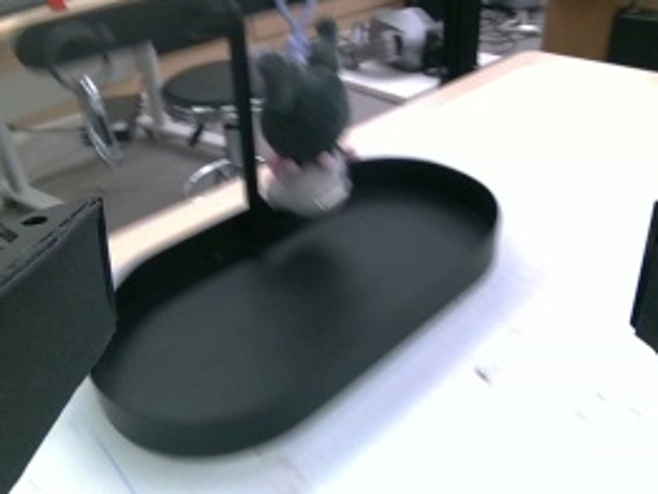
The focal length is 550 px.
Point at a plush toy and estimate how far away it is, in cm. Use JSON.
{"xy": [303, 104], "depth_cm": 32.9}
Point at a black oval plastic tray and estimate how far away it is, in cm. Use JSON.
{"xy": [268, 308], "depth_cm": 35.5}
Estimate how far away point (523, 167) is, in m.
0.49
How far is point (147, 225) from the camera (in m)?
0.49
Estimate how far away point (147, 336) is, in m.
0.34
